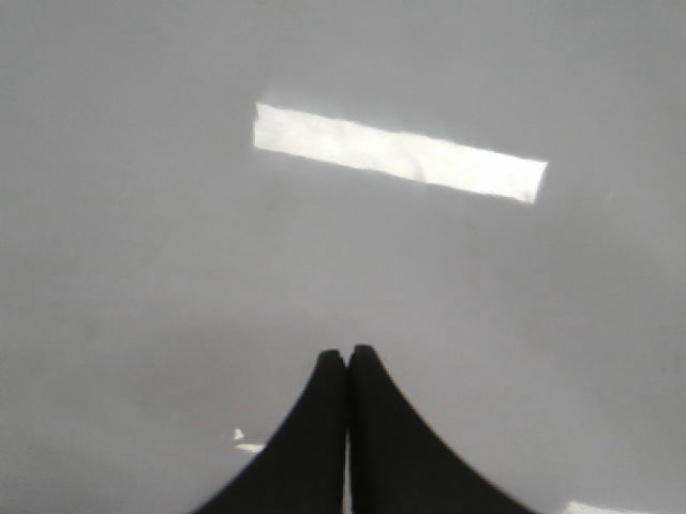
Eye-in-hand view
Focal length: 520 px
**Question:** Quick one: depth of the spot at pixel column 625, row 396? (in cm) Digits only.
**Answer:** 20.1

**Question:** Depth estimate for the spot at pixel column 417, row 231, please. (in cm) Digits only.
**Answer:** 21.8

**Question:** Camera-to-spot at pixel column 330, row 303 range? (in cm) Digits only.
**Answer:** 20.9

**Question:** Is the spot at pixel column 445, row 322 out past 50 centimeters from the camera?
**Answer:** No.

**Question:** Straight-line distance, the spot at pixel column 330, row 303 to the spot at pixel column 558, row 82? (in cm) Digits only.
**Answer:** 14.6

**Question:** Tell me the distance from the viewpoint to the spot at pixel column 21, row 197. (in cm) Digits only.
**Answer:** 21.5

